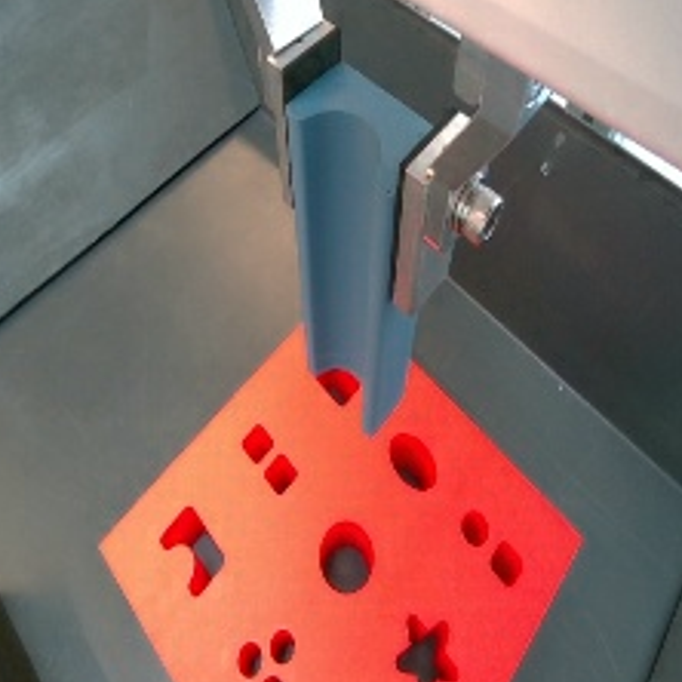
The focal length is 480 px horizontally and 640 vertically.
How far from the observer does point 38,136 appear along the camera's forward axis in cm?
45.2

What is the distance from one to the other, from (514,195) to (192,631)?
31.8 centimetres

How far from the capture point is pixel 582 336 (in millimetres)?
386

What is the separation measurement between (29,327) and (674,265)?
524 millimetres

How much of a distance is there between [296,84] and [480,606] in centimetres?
26.8

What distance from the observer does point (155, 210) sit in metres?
0.504

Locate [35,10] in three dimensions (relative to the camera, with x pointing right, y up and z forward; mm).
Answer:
(-274, 223, 418)

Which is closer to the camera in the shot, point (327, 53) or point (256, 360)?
point (327, 53)

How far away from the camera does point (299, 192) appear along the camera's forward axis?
14.9 cm

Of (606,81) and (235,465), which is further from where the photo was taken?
(235,465)

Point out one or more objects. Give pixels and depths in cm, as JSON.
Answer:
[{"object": "red block", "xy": [336, 536], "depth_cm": 33.7}]

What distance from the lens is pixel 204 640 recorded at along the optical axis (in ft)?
0.963

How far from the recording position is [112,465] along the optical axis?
391 mm

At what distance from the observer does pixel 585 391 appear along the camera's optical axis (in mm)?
414

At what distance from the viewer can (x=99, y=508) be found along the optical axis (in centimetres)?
37.7

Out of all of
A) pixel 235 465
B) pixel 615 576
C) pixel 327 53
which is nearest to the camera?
pixel 327 53

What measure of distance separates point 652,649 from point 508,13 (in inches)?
15.37

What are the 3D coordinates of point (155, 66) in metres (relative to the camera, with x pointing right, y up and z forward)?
(-0.197, 0.219, 0.499)
